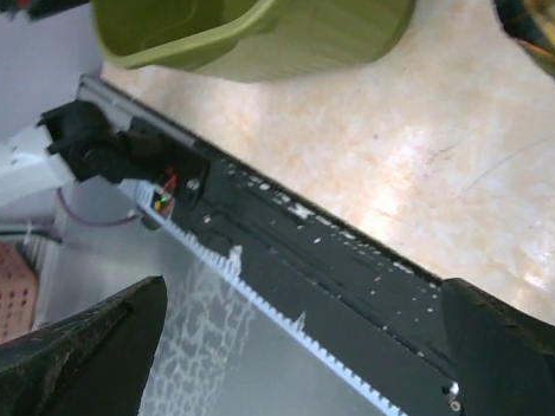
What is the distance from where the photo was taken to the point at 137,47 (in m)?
0.46

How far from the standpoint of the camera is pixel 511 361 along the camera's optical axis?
0.08 meters

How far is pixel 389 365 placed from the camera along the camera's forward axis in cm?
40.4

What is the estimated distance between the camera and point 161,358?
122mm

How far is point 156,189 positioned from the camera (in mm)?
671

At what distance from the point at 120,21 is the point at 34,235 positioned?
566mm

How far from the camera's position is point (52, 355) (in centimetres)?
8.1

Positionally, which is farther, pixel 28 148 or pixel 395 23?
pixel 28 148

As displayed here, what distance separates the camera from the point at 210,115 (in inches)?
23.47

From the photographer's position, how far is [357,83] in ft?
1.44

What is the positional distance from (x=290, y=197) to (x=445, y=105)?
192 millimetres

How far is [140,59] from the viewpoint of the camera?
37.8cm

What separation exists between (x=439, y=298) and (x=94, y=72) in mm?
858

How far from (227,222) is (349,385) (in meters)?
0.23

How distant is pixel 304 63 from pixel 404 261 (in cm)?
19.2

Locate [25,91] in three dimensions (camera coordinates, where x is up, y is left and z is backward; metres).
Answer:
(0.195, 0.420, -0.806)

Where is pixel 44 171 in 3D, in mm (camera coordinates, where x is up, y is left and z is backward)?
(40, 257, -532)

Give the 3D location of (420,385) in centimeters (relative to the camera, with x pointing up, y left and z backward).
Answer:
(-15.1, -12.2, -38.3)

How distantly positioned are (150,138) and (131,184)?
126 millimetres

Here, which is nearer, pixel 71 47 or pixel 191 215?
pixel 191 215

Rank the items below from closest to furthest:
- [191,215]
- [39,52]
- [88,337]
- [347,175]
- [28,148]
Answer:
1. [88,337]
2. [347,175]
3. [28,148]
4. [191,215]
5. [39,52]

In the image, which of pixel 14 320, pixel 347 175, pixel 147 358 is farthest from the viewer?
pixel 14 320

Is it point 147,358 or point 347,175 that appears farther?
point 347,175
